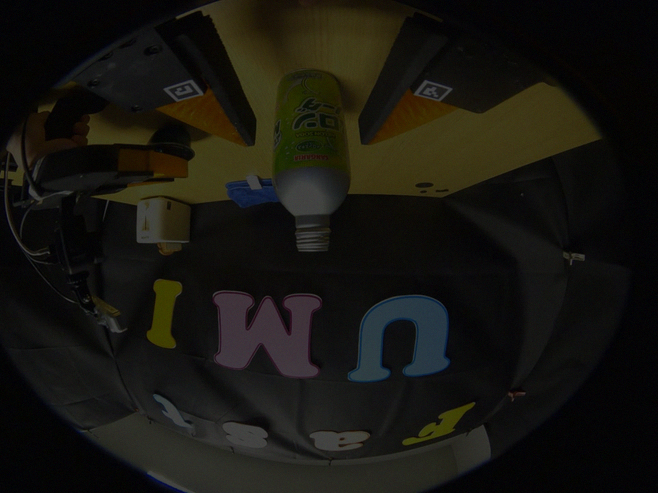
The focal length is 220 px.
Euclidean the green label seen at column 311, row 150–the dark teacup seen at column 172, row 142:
7.6 inches
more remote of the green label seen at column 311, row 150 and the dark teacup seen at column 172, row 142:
the dark teacup
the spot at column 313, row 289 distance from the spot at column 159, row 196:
23.2 inches
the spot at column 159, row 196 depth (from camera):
21.1 inches
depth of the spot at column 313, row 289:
23.6 inches
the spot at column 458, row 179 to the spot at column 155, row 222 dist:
35.1 inches
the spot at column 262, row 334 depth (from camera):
22.5 inches
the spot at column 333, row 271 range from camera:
23.9 inches
